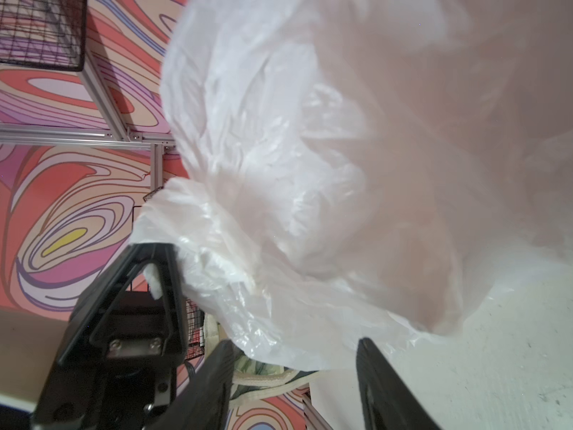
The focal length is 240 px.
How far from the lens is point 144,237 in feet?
0.423

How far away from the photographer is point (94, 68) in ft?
1.593

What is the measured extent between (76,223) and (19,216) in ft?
0.385

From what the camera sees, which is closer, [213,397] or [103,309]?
[213,397]

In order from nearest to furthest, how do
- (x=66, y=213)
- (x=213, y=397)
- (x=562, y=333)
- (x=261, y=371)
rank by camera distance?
1. (x=213, y=397)
2. (x=562, y=333)
3. (x=261, y=371)
4. (x=66, y=213)

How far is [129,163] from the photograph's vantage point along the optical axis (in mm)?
717

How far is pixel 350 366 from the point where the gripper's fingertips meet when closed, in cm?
9.5

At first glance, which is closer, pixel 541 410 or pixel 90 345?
pixel 90 345

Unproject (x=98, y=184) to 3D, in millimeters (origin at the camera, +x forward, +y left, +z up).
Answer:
(680, 516, 81)

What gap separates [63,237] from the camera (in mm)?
628

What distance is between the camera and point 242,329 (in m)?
0.156

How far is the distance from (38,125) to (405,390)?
36.47 inches

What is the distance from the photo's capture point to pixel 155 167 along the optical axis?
0.710m

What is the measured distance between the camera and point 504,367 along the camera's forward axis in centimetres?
20.2

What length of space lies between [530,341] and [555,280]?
0.051 meters

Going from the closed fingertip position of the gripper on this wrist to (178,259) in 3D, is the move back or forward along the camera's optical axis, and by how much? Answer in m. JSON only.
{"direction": "forward", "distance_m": 0.049}

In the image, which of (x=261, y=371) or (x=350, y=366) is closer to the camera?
(x=350, y=366)

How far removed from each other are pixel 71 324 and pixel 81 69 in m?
0.300

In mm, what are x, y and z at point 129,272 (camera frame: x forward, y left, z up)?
(136, 87, -30)

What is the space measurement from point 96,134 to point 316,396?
34.36 inches

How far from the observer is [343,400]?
466 mm

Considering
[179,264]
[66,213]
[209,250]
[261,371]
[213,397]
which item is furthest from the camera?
[66,213]

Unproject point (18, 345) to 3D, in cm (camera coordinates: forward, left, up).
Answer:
(14.0, 15.0, -6.9)

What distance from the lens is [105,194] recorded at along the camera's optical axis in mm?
679

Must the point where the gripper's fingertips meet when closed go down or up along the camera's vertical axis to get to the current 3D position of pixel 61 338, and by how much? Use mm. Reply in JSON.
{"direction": "down", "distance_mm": 20}

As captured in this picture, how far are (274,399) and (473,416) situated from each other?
56.4cm

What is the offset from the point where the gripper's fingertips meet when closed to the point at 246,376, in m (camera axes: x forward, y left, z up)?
(0.215, 0.053, -0.143)
